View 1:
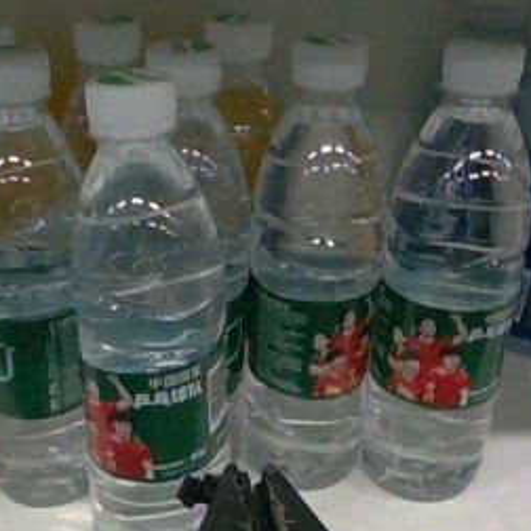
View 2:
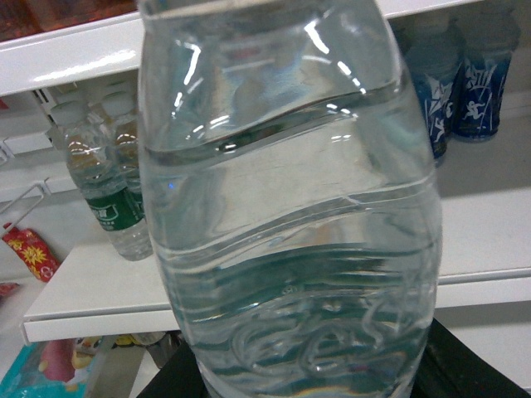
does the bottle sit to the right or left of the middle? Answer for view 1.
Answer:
Right.
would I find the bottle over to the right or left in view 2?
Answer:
Left.
